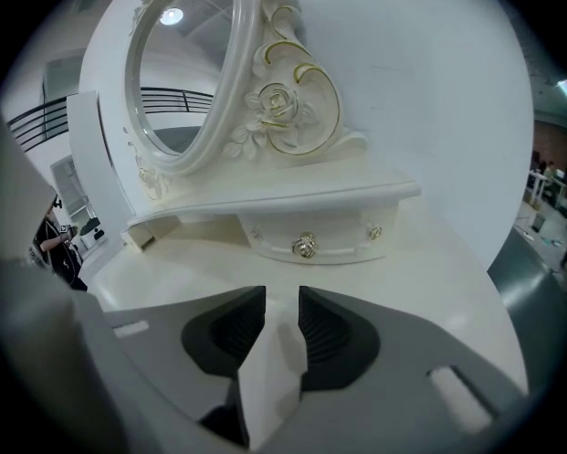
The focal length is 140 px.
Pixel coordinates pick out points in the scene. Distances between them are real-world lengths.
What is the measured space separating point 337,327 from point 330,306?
13mm

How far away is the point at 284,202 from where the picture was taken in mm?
108

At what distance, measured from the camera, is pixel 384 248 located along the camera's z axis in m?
0.129

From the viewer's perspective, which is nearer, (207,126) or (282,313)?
(282,313)

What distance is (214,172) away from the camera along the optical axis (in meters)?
0.268

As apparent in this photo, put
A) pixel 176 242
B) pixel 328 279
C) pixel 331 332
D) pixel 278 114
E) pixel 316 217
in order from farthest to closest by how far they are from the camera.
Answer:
pixel 176 242
pixel 278 114
pixel 328 279
pixel 316 217
pixel 331 332

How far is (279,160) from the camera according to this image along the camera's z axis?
0.707 ft

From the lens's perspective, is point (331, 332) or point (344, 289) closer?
point (331, 332)

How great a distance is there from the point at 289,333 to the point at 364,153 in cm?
24.3

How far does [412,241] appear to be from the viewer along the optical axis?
139 millimetres

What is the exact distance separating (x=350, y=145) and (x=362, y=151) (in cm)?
2.1

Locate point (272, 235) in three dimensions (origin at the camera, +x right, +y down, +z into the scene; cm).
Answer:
(-1.2, 0.9, 15.3)

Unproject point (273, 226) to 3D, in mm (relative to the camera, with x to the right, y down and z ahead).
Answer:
(-11, -1, 144)

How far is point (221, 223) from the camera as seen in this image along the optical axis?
32.1 cm

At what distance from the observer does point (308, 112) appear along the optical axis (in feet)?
0.515

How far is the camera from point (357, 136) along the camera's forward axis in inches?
6.39

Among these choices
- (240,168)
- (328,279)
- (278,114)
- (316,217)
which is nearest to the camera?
(316,217)

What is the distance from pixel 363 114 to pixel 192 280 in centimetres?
35.7

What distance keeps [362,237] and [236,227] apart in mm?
245

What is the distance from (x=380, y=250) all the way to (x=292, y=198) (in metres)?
0.112

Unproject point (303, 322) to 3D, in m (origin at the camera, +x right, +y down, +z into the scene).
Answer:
(0.016, 0.075, 0.096)

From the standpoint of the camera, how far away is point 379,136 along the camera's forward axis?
0.530ft

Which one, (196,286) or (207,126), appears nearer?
(196,286)
